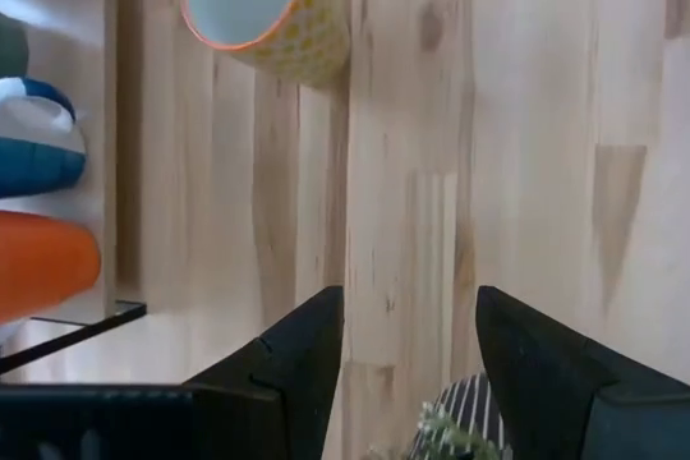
The along-axis distance from the fingertips to the handle located at <15, 87> works out to 7.5 in.
Lining my fingers up with the orange mug located at <33, 256> takes a sideways move of 10.2 in to the left.
To be in line with the handle located at <15, 87>, the fingertips should slide 9.9 in to the left.
The remaining forward travel before the fingers are even with the orange mug located at <33, 256> is 6.8 in.
To bring the jaws onto the handle located at <15, 87> vertically in the wrist view, the gripper should travel 2.1 in up.
